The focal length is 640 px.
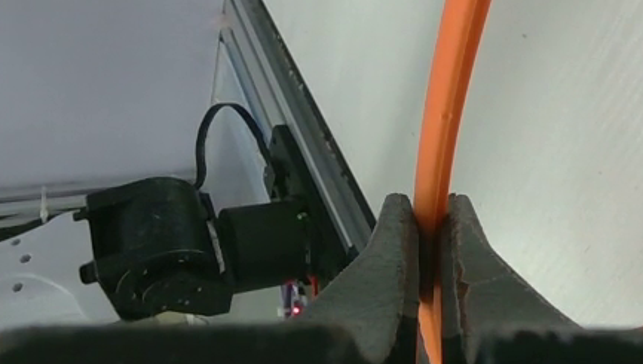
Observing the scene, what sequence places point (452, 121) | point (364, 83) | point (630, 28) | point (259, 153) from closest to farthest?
point (452, 121), point (630, 28), point (364, 83), point (259, 153)

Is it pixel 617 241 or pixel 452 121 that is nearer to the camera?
pixel 452 121

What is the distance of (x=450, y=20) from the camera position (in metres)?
0.11

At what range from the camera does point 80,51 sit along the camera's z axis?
2.279ft

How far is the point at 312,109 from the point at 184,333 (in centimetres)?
47.7

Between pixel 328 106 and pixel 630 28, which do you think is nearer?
pixel 630 28

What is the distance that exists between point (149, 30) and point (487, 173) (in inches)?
19.79

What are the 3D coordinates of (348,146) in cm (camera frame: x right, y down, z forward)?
(2.0, -2.5, 44.2)

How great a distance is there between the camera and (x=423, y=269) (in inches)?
3.87

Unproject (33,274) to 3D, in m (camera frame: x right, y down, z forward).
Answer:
(-0.167, 0.053, 0.423)

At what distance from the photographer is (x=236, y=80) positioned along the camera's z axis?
681 mm

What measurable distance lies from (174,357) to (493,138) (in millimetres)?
267

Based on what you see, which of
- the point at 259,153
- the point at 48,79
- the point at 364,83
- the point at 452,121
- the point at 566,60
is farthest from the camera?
the point at 48,79

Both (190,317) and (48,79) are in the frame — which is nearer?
(190,317)

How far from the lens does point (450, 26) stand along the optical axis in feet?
0.35

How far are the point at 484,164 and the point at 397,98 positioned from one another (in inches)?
3.50

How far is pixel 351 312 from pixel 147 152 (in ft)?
2.52

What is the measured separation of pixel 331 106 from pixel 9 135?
0.43m

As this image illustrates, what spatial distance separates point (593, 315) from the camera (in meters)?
0.24

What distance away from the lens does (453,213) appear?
124 millimetres

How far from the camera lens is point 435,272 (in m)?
0.10

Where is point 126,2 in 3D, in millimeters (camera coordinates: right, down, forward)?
(-189, -180, 670)

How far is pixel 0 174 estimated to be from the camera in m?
0.78
